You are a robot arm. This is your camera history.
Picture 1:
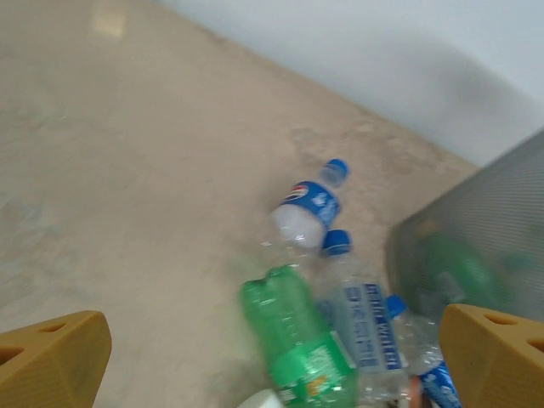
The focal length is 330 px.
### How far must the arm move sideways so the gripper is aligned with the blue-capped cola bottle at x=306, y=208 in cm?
right 3.5 centimeters

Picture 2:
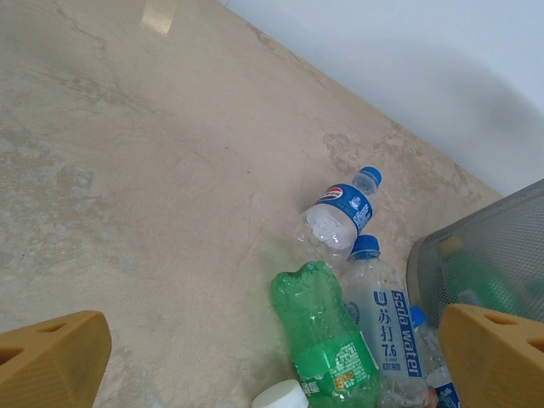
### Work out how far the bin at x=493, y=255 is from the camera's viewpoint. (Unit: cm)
34.1 centimeters

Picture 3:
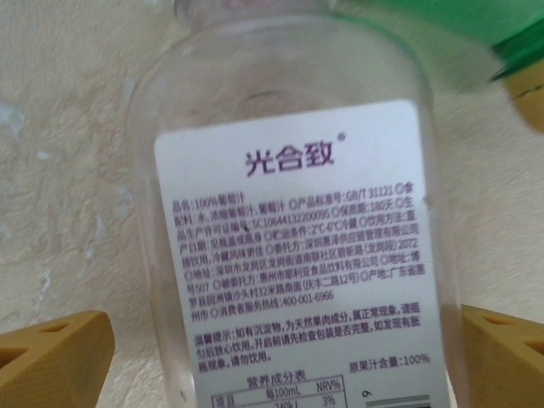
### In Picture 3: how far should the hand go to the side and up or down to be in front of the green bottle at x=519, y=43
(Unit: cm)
right 5.3 centimeters, up 7.2 centimeters

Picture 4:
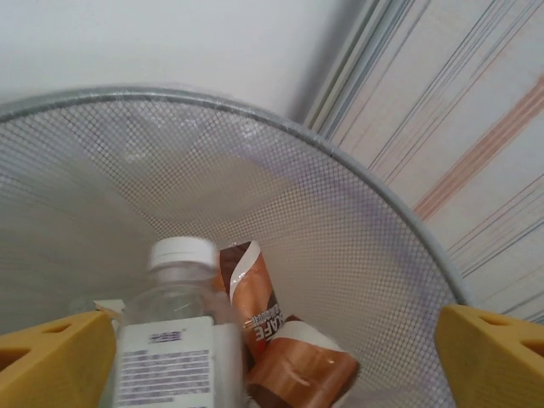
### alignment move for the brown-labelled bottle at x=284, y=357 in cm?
right 0.8 centimeters, down 10.3 centimeters

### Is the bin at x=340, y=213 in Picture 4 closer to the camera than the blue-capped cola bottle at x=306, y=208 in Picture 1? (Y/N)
Y

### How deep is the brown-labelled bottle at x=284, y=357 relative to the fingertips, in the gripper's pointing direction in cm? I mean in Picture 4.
7.1 centimeters

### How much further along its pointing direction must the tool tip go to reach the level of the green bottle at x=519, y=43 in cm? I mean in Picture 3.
1.0 centimeters

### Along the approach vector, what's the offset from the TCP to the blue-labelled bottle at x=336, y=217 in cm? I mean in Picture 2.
21.7 centimeters

